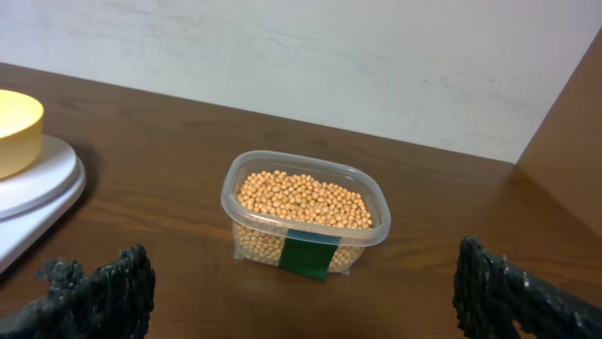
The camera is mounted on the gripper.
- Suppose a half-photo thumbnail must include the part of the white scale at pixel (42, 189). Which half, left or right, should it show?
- left
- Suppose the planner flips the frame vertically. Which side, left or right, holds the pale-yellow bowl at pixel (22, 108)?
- left
